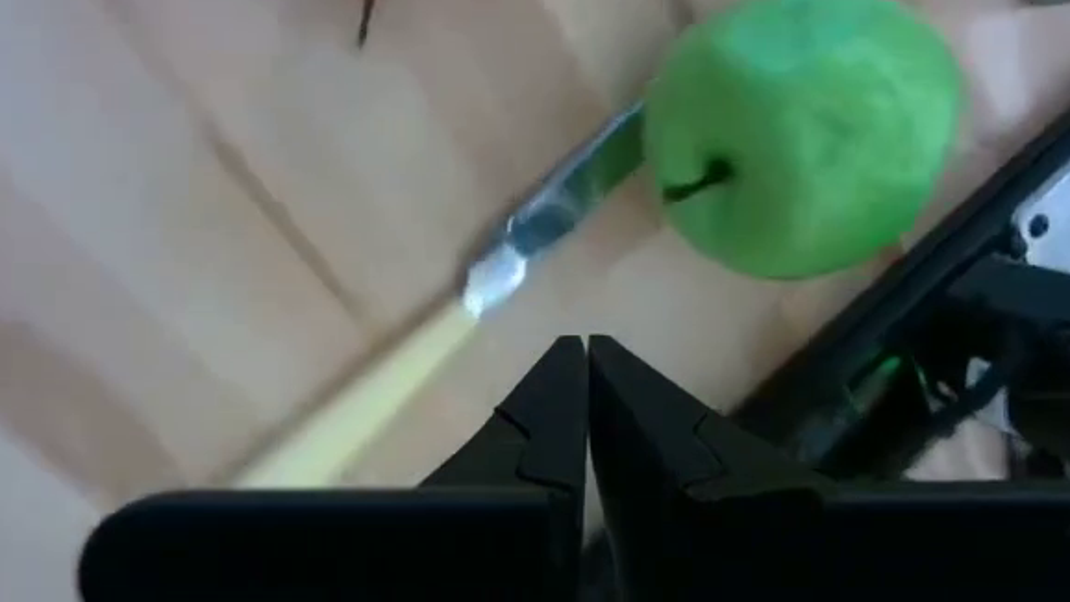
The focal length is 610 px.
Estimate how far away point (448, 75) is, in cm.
16.6
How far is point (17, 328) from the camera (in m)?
0.143
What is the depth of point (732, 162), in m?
0.143
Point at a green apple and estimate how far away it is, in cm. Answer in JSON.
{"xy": [808, 126], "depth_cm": 13.1}
